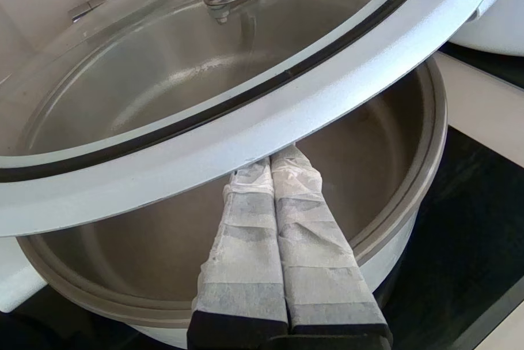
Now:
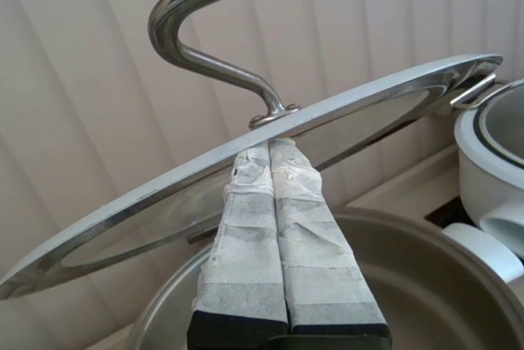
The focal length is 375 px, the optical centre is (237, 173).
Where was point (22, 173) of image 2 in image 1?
out of view
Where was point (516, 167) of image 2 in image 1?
out of view
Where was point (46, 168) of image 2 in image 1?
out of view
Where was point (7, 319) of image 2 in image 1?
out of view
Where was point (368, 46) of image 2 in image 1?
out of view
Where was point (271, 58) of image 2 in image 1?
out of view
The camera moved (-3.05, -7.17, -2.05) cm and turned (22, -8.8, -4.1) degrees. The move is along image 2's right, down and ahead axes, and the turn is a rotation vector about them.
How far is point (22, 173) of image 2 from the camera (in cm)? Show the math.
Same point in image 1: out of view, so can't triangulate
Estimated depth ≈ 38.6 cm
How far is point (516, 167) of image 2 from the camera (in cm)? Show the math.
Same point in image 1: out of view, so can't triangulate
Estimated depth ≈ 38.2 cm
